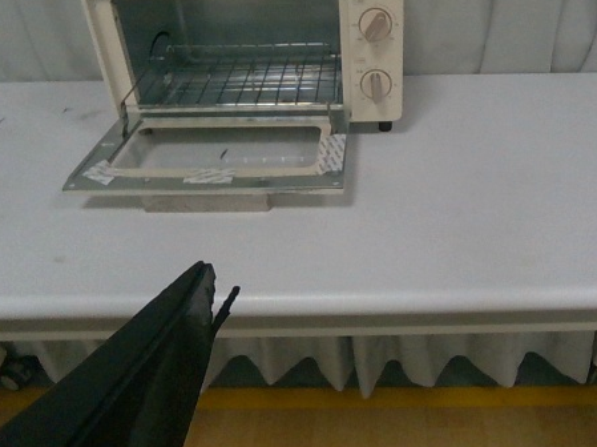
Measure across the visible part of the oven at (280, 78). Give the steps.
Physical size ≈ 35.2 cm
Endpoints: (105, 78), (402, 78)
Size in the image = 402 - 105 = 297 px
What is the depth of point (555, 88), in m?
0.82
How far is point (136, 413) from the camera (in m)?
0.07
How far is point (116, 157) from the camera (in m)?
0.57
